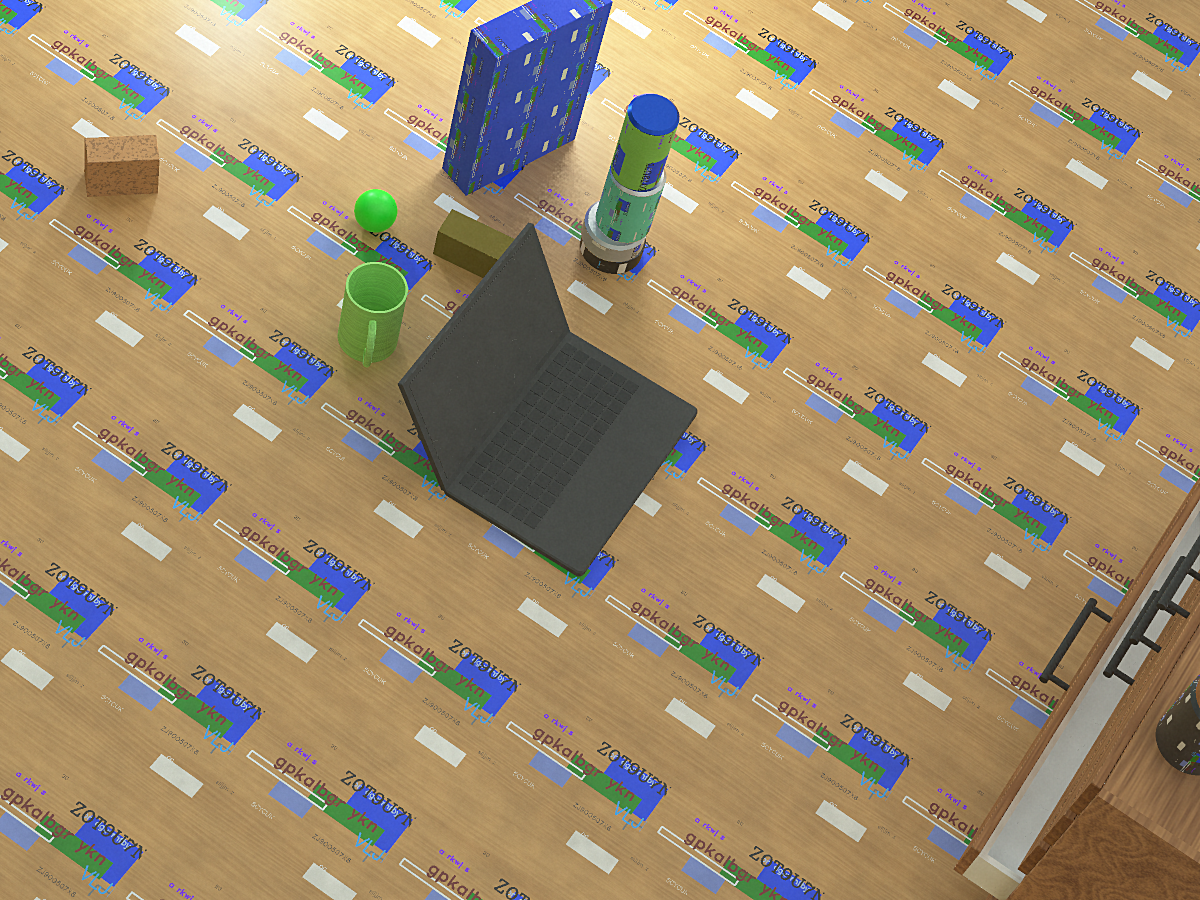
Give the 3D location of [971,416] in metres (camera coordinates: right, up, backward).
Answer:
(0.493, 0.044, -3.323)

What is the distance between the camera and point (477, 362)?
3101 mm

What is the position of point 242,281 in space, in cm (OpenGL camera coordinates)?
(-46.0, 21.7, -322.5)

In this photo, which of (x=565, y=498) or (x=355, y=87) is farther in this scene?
(x=355, y=87)

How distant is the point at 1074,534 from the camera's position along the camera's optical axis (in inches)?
128.16

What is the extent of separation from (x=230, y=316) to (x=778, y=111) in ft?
2.81

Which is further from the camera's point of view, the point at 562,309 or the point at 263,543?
the point at 562,309

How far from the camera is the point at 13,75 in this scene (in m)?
3.33

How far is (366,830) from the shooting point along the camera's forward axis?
286.7cm

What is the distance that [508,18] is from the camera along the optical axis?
10.359 feet

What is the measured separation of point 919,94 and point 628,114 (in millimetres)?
667

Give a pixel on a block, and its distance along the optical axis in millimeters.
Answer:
[470, 243], 3257 millimeters

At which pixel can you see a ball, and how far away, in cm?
(375, 210), 325.8 cm

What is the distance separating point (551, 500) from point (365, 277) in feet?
1.21

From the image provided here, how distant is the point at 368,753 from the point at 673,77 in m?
1.14

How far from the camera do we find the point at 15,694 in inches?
113.20

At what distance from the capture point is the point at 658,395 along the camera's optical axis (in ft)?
10.62

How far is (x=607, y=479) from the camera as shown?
3.16 m
